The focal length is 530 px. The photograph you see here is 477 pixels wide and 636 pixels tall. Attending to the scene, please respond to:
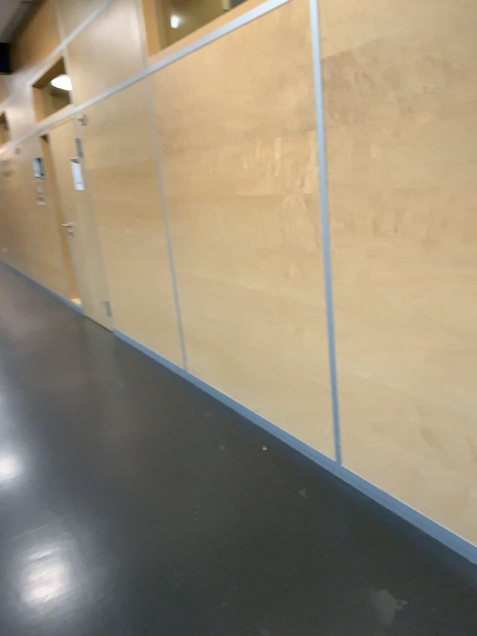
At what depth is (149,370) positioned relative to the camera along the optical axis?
417cm

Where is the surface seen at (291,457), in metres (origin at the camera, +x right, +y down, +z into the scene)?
(0.27, 0.74, 2.68)

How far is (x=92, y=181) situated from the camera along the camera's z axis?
4762 millimetres

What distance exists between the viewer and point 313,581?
1.87 m

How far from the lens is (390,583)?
182 centimetres

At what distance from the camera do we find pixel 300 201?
7.48 feet

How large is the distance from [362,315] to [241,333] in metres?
1.00

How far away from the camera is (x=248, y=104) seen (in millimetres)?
2453

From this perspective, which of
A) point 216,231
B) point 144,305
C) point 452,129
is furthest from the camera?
point 144,305

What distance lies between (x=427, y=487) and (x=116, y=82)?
3.24m

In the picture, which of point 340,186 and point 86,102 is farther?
point 86,102

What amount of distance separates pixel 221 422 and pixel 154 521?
3.13 ft

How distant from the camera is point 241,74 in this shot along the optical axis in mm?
2449

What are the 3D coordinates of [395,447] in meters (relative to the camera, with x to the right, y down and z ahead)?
(0.63, 0.54, 2.10)

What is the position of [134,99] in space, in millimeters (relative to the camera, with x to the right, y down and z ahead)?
(-696, -1427, 3559)

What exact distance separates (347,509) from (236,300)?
4.09ft

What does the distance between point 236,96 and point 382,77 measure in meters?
0.94

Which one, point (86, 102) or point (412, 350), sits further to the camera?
point (86, 102)

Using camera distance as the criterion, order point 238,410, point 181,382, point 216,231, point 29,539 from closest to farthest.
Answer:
point 29,539 < point 216,231 < point 238,410 < point 181,382

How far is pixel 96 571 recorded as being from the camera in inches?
79.5

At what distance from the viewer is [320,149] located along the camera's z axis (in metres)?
2.10

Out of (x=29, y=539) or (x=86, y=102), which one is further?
(x=86, y=102)

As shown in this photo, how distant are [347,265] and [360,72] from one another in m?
0.71
